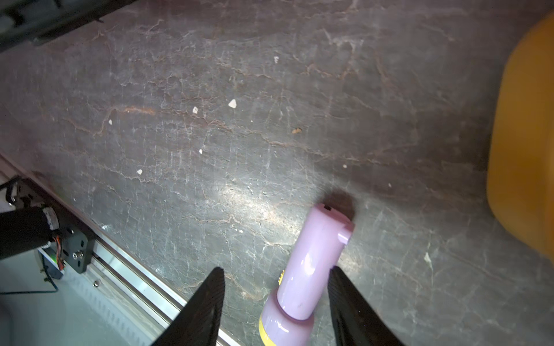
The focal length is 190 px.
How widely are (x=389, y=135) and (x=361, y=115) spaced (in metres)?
0.027

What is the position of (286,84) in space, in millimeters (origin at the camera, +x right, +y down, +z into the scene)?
(12, -74, 184)

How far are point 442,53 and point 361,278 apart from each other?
18.2 cm

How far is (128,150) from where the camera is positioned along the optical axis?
26.0 cm

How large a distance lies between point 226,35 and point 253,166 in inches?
5.03

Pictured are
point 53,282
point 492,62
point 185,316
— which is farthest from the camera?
point 53,282

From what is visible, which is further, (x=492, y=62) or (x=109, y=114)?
(x=109, y=114)

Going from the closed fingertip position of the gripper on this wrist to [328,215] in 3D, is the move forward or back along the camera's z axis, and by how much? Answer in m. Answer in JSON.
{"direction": "forward", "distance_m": 0.058}

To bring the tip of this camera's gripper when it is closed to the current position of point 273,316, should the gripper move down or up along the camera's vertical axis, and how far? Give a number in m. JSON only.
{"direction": "down", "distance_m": 0.068}

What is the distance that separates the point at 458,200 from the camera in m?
0.149

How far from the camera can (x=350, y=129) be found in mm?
169

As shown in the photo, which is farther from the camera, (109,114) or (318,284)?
(109,114)

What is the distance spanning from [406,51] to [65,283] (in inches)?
21.47

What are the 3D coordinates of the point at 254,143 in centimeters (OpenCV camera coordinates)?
(-1.9, -2.5, 20.0)

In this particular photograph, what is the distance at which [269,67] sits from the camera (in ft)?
0.614

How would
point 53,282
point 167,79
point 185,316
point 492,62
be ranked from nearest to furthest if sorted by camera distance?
point 185,316 → point 492,62 → point 167,79 → point 53,282

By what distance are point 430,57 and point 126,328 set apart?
46.3 centimetres

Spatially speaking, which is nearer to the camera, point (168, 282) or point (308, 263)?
point (308, 263)

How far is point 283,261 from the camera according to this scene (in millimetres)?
202

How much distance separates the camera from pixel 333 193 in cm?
17.9

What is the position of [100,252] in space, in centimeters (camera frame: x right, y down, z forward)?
(-26.6, 11.9, 29.9)

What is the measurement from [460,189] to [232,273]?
0.226 metres

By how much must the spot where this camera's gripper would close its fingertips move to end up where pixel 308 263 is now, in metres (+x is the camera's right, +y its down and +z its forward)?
(0.028, 0.020, 0.061)

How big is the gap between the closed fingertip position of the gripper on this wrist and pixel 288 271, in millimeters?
81

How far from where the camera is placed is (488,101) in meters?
0.138

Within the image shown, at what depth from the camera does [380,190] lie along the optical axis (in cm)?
16.6

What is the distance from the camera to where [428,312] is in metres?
0.163
